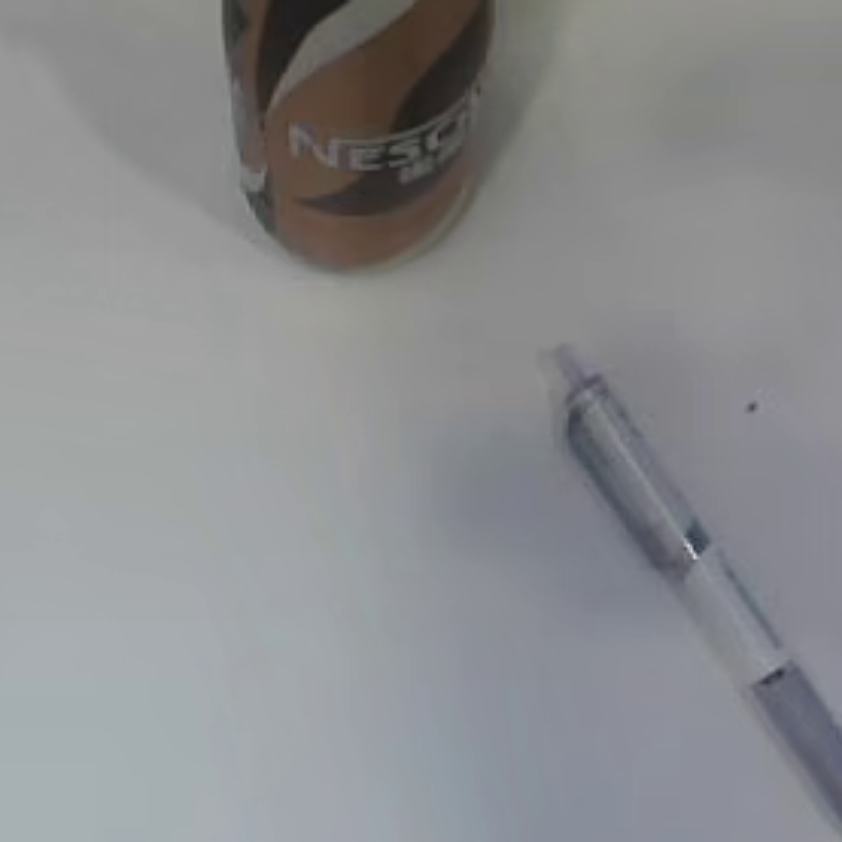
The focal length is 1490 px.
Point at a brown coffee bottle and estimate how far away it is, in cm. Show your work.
Location: (363, 71)
Endpoints: (229, 86), (478, 86)
Span in pixels = 478 - 229 = 249 px
True span ≈ 5.2 cm
Distance = focal length × true span / span in pixels = 1490 × 5.2 / 249 = 31.1 cm
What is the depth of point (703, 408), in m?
0.372
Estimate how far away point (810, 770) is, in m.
0.348
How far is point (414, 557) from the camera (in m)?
0.360
